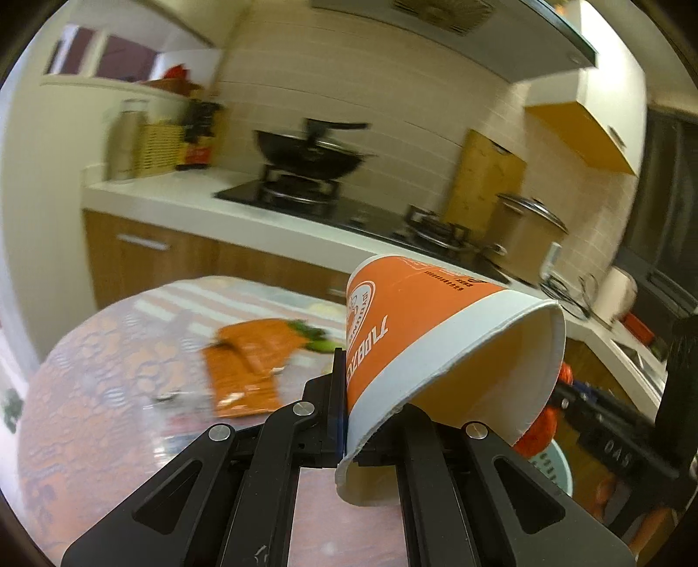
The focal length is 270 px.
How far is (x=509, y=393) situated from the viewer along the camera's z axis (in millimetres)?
105

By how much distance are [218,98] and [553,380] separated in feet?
3.881

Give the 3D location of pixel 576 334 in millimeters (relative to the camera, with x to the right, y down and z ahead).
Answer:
(693, 140, 592)

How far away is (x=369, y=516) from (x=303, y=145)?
0.630 m

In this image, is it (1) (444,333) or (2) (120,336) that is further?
(2) (120,336)

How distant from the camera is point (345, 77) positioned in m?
0.759

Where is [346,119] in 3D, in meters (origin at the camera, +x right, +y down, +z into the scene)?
(-0.009, -0.615, 0.840)

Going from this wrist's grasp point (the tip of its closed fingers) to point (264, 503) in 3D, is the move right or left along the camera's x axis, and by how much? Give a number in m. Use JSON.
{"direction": "left", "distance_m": 0.018}

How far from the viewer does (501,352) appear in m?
0.106

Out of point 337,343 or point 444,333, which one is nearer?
point 444,333

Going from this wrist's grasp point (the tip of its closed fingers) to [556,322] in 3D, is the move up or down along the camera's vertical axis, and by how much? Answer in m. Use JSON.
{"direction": "up", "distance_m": 0.021}

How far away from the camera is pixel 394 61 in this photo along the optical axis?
0.727 meters

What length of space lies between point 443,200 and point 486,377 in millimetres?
1012

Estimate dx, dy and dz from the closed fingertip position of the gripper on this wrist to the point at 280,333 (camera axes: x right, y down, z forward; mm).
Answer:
(-82, 20, 183)

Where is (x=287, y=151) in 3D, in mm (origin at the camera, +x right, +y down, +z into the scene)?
(-142, -315, 552)

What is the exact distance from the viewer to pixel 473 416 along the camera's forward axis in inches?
4.43

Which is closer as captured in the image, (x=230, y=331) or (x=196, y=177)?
(x=230, y=331)

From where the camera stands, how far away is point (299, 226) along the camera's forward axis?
1.526 feet

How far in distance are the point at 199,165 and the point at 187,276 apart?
51.2cm

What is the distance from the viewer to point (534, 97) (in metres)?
0.706

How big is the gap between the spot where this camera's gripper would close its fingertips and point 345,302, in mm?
378

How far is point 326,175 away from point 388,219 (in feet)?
0.736

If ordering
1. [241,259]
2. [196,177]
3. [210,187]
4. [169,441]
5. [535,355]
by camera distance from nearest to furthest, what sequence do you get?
[535,355]
[169,441]
[241,259]
[210,187]
[196,177]

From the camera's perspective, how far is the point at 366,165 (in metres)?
0.923

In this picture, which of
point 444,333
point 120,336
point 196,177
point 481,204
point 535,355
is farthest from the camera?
point 481,204

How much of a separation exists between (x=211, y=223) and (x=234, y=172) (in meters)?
0.550

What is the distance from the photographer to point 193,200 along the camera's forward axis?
1.410ft
